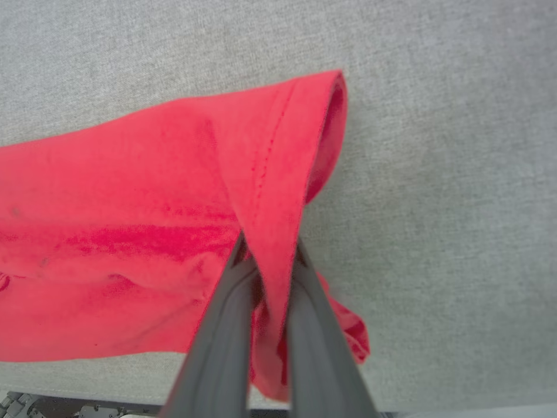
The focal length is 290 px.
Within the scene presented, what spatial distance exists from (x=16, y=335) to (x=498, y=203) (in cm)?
27.1

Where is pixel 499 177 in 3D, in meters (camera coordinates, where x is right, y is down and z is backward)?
(0.094, -0.014, -0.123)

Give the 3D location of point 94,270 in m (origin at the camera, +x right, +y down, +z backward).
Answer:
(-0.097, 0.032, -0.145)

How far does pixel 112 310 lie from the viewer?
0.149m

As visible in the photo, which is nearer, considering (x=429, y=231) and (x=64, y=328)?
(x=429, y=231)

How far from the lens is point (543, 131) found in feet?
0.392

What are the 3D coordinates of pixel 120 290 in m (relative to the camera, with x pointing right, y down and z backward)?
(-0.085, 0.044, -0.150)

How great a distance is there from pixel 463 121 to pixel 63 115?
8.35 inches

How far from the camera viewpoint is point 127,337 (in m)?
0.150

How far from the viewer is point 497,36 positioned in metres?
0.122

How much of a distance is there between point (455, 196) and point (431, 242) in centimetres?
2.3

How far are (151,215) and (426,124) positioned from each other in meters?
0.132

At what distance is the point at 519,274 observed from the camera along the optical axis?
0.408ft

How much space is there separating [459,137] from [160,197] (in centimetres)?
13.6

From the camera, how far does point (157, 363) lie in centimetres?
16.2

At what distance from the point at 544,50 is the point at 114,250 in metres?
0.218

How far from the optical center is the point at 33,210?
15.2cm

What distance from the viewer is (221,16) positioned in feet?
0.472

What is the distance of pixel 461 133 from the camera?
0.125 m

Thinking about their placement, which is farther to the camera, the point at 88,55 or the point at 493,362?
the point at 88,55
